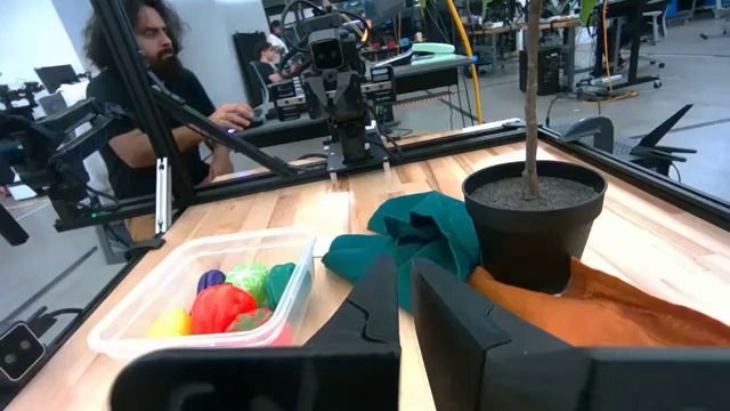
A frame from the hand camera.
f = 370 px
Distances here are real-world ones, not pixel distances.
**How distant is the point at 78,215 from the point at 355,90? Answer in a sentence.**
The direct distance between the point at 355,90 and the point at 78,215 works out to 646 mm.

**Depth of the point at 494,262 from the viewer? Tell me briefly.**
The point at 494,262 is at a depth of 348 mm.

**Range to the point at 355,90? Answer in a sentence.**
The point at 355,90 lies at roughly 547 mm from the camera.

**Of the point at 78,215 and the point at 447,312, which one is farther from the camera? Answer in a sentence.**
Of the two, the point at 447,312 and the point at 78,215, the farther is the point at 78,215.

**what depth is the point at 74,281 at
Answer in a sentence.**
The camera sees the point at 74,281 at a depth of 2186 mm.

**From the camera's point of view, is the point at 616,363 or the point at 702,78 farther away? Answer in a sentence.**
Checking the point at 702,78 against the point at 616,363, the farther from the camera turns out to be the point at 702,78.

